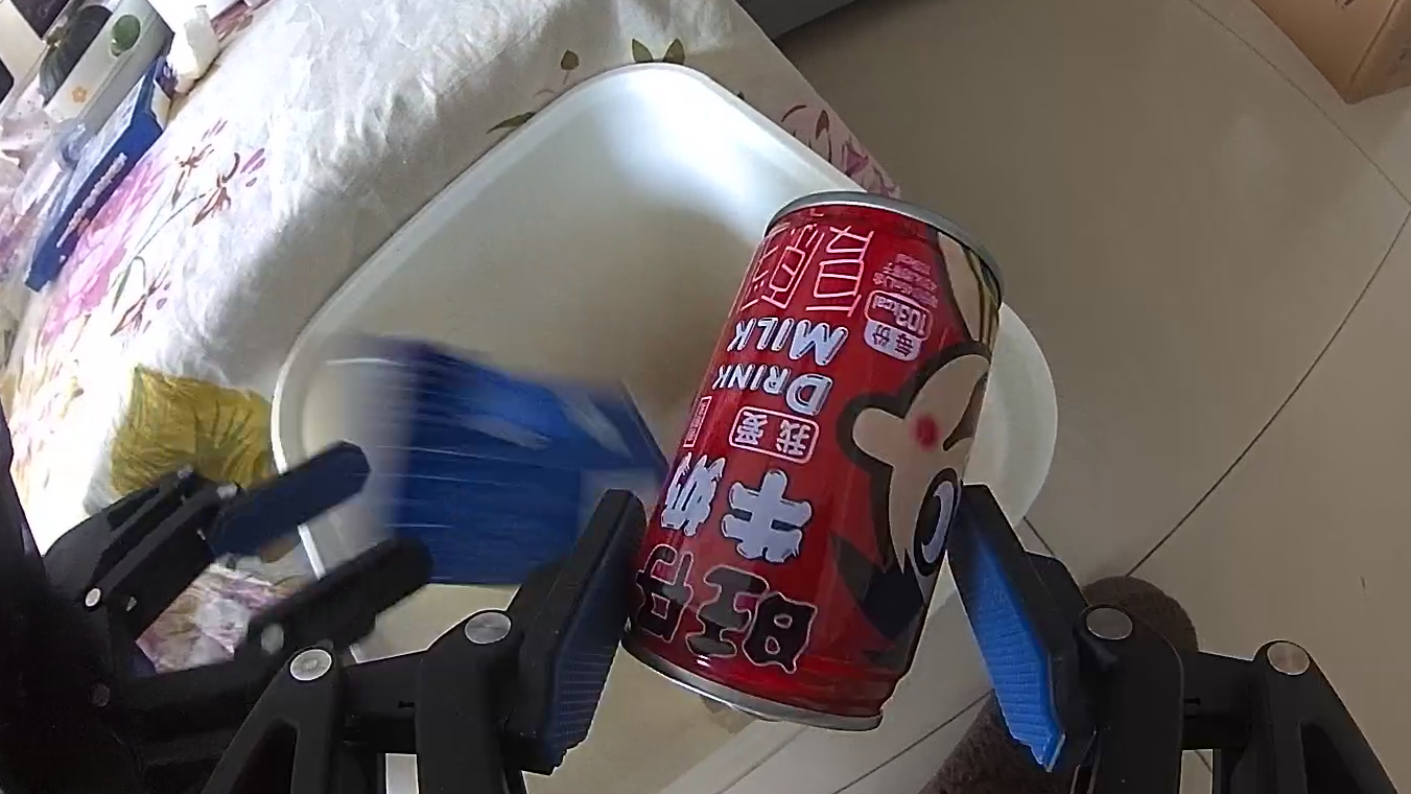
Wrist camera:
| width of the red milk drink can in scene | 4.7 cm |
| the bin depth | 27.6 cm |
